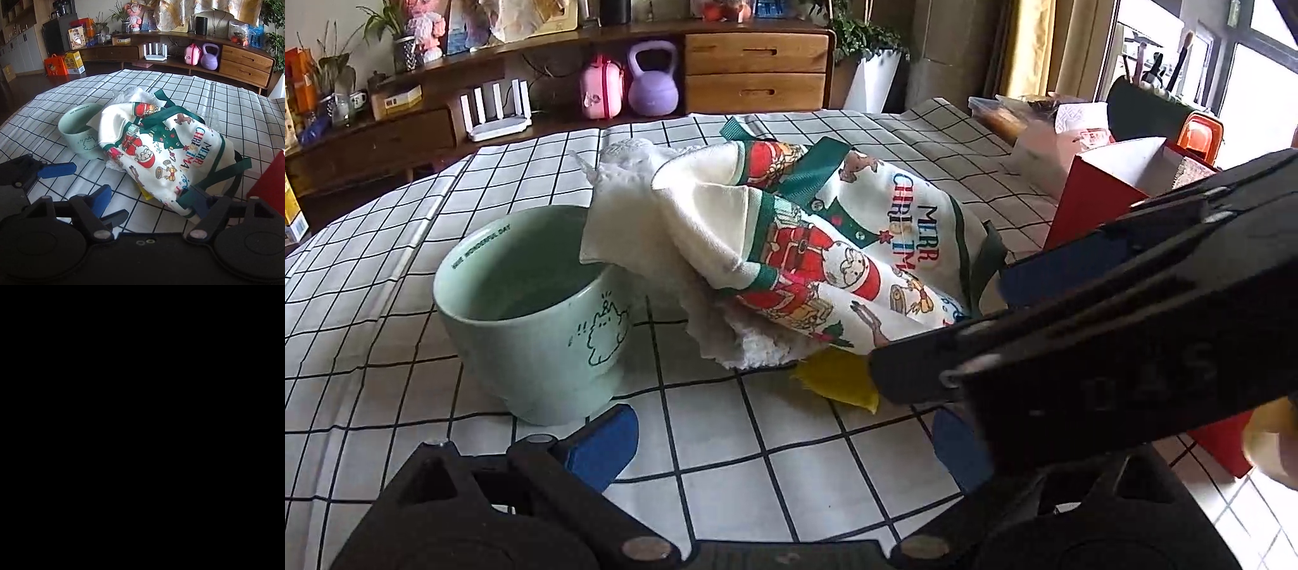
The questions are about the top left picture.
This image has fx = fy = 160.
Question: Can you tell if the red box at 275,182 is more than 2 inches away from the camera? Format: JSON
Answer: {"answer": true}

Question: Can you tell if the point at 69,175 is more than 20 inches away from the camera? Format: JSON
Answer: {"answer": false}

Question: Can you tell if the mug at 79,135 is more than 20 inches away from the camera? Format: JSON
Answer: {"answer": false}

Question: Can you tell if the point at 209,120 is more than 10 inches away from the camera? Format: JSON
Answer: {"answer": true}

